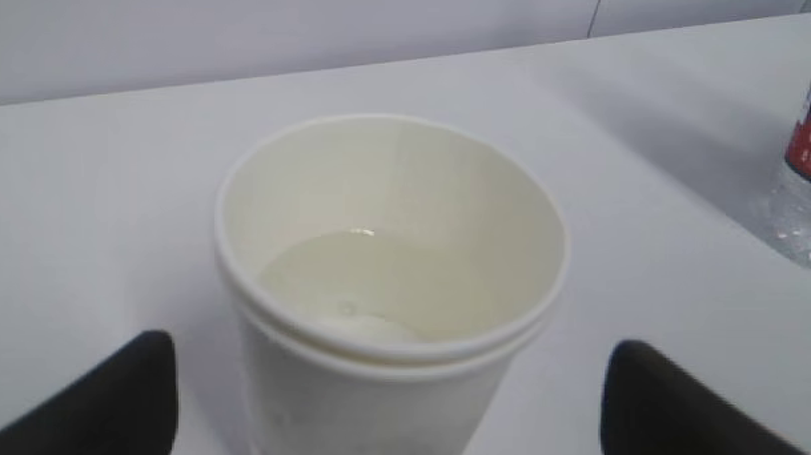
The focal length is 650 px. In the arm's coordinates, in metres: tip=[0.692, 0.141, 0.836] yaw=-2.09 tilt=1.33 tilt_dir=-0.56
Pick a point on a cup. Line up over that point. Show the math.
Cup: pixel (362, 421)
Going straight down, the gripper lands: below the picture
Error right in the picture ≈ -0.005 m
Error up in the picture ≈ -0.011 m, ignoring height (the point only appears above the landing spot because of the viewpoint)
Picture right, in the arm's axes = (cos(yaw), sin(yaw)) = (cos(-2.09), sin(-2.09)) = (-0.496, -0.868)
Picture up, in the arm's axes = (-sin(yaw), cos(yaw)) = (0.868, -0.496)
Move = error right * picture right + error up * picture up = -0.005 * (-0.496, -0.868) + (-0.011) * (0.868, -0.496) = (-0.007, 0.010) m
Target = tip + move = (0.692, 0.141) + (-0.007, 0.010) = (0.685, 0.151) m
Length of the move = sqrt((-0.007)^2 + 0.010^2) = 0.012 m
Already lined up (within 0.02 m)? 0.012 < 0.02, so yes
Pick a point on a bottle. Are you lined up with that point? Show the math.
Bottle: pixel (798, 225)
Going straight down, the gripper lands: below the picture
Error right in the picture ≈ 0.185 m
Error up in the picture ≈ 0.146 m
Picture right, in the arm's axes = (cos(yaw), sin(yaw)) = (cos(-2.09), sin(-2.09)) = (-0.496, -0.868)
Picture up, in the arm's axes = (-sin(yaw), cos(yaw)) = (0.868, -0.496)
Move = error right * picture right + error up * picture up = 0.185 * (-0.496, -0.868) + 0.146 * (0.868, -0.496) = (0.035, -0.233) m
Target = tip + move = (0.692, 0.141) + (0.035, -0.233) = (0.727, -0.092) m
Length of the move = sqrt(0.035^2 + (-0.233)^2) = 0.236 m
Lined up (within 0.02 m)? 0.236 >= 0.02, so no
